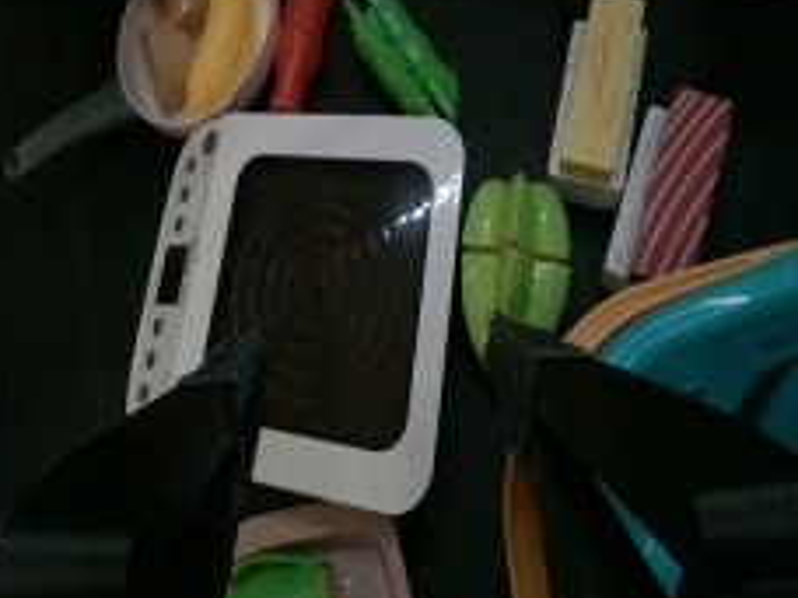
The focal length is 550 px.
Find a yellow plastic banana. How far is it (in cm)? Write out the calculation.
Pixel: (229, 12)
Opposite edges: (202, 37), (239, 48)
Apparent span = sqrt((239 - 202)^2 + (48 - 37)^2) = 39 px
Real span ≈ 2.7 cm
Depth = focal length * real span / apparent span = 550 * 2.7 / 39 = 38.1 cm
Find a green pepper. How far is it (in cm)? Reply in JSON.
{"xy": [442, 82], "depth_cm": 31.3}
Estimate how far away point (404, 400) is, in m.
0.27
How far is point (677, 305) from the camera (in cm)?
16.2
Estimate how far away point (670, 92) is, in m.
0.29
